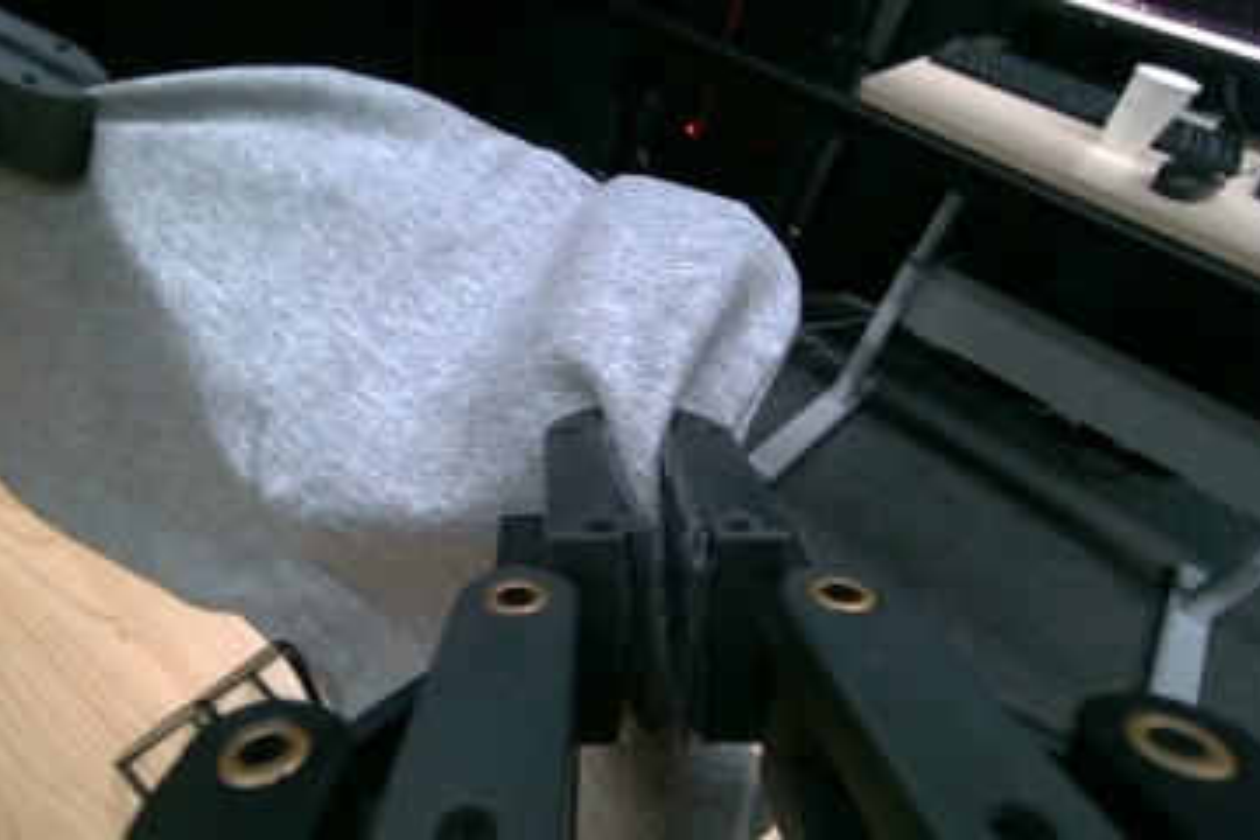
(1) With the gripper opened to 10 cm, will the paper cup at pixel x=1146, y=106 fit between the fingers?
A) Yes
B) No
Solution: A
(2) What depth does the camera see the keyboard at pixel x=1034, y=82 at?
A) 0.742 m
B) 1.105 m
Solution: B
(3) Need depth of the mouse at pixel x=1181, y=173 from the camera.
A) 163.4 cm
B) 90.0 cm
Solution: B
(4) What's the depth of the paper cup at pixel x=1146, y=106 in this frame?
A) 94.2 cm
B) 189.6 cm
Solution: A
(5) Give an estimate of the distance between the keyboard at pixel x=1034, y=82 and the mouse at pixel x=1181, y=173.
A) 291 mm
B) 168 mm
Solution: A
